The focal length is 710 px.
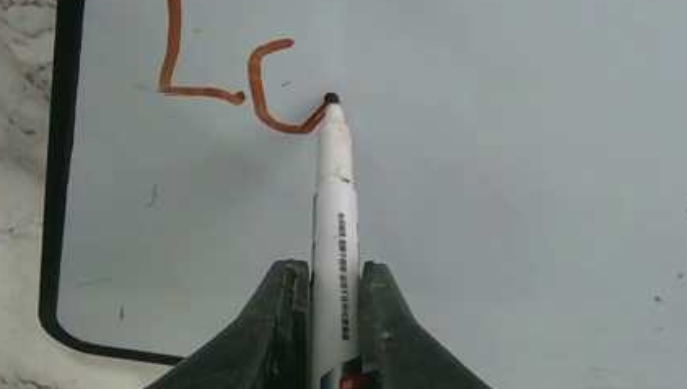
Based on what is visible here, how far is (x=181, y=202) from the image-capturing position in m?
0.212

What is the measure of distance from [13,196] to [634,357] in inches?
9.97

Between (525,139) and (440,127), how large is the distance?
2.5cm

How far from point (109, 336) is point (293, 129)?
0.373 feet

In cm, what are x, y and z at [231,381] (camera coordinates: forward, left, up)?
(8.5, 1.3, -2.2)

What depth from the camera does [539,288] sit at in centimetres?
24.4

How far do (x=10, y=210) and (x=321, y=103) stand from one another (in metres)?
0.156

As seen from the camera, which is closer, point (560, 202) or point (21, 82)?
point (560, 202)

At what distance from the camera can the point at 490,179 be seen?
8.23 inches

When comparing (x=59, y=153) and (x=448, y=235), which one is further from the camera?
(x=448, y=235)

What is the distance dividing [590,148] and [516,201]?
0.027 m

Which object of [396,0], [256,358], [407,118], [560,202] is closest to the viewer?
[256,358]

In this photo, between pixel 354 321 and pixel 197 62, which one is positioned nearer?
pixel 354 321

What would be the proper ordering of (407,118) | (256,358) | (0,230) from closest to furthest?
(256,358)
(407,118)
(0,230)

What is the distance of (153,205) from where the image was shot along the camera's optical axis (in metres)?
0.212

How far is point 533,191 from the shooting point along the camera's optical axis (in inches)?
8.36

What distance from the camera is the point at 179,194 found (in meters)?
0.210

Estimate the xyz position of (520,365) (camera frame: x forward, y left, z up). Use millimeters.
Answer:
(277, -70, -67)

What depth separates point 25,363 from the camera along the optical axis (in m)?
0.270

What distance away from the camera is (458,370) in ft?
0.288

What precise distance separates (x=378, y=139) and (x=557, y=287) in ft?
0.307

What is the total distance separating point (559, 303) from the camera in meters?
0.250

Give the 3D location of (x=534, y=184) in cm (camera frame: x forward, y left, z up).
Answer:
(21.1, -5.8, 0.3)
